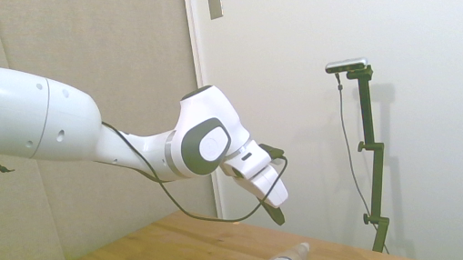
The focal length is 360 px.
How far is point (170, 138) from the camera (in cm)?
62.3
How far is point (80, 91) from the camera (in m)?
0.487
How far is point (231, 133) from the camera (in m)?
0.668
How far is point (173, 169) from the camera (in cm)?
63.0
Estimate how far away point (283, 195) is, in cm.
67.2
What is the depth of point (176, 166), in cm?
61.8
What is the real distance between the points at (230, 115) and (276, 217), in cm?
25.5
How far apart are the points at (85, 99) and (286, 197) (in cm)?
38.2
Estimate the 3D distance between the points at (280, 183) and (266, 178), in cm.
3.0
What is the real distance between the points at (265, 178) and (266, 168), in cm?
2.1
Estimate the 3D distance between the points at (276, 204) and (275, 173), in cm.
5.8
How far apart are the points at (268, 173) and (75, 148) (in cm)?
33.2
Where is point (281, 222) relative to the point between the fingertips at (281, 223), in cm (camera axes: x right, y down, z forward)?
-0.1, -0.4, -1.1
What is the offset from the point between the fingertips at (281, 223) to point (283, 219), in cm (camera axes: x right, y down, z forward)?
0.3, -1.0, -1.1
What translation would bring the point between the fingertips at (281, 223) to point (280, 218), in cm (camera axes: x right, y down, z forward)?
-0.4, -1.2, -1.6
